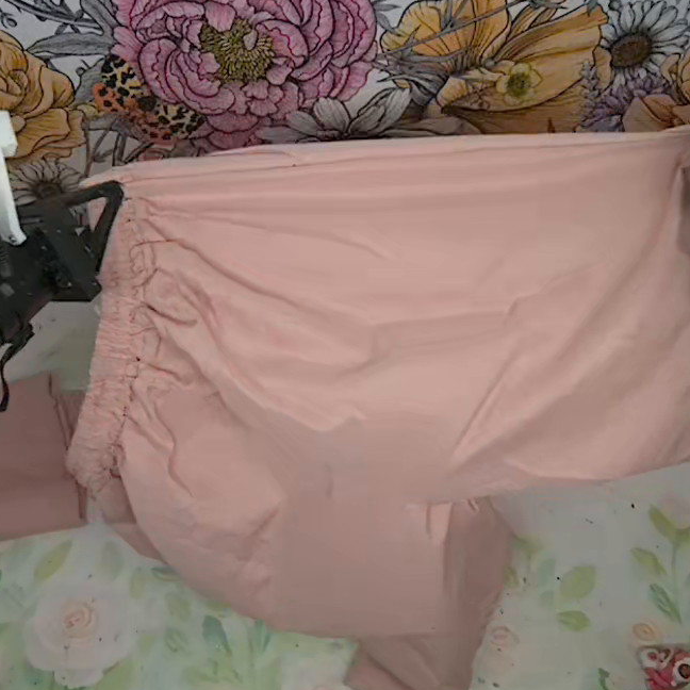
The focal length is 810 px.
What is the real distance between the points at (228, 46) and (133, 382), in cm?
55.9
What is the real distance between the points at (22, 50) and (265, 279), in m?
0.602
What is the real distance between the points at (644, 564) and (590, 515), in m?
0.075
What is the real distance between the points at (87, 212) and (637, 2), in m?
0.759
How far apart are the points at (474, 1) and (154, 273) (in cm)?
60.2
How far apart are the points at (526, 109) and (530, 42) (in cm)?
10.1
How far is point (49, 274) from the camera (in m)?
0.562
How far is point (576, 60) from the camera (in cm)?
104.3
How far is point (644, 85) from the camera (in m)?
1.089
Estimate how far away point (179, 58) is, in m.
1.049
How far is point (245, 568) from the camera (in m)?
0.703
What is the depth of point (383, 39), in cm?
103.2
